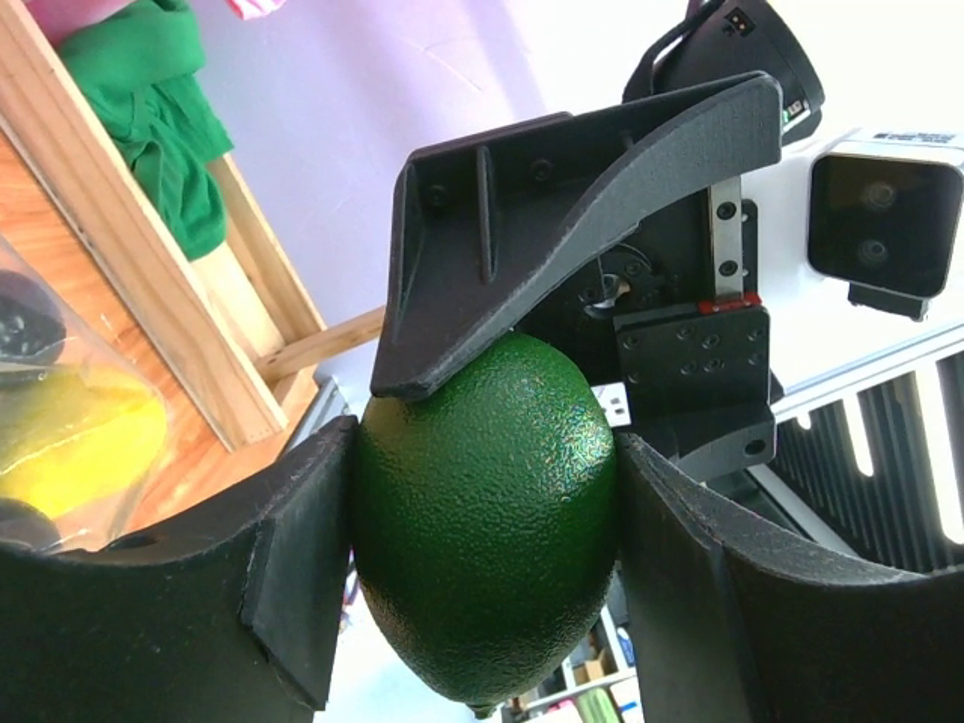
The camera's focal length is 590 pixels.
What's the minimum gripper opening that fits around the green fruit?
[1] 5.8 centimeters
[2] 3.0 centimeters
1
The green fruit is how far from the camera?
[1] 11.1 centimeters
[2] 21.0 centimeters
1
